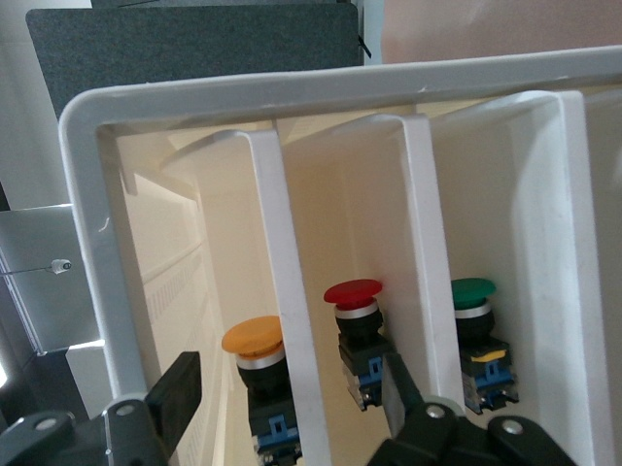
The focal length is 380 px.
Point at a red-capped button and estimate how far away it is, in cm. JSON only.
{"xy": [354, 296], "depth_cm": 23.8}
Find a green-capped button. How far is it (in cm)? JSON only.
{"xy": [473, 291], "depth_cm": 23.4}
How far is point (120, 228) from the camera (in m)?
0.140
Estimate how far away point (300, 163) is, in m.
0.254
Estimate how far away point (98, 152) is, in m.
0.131
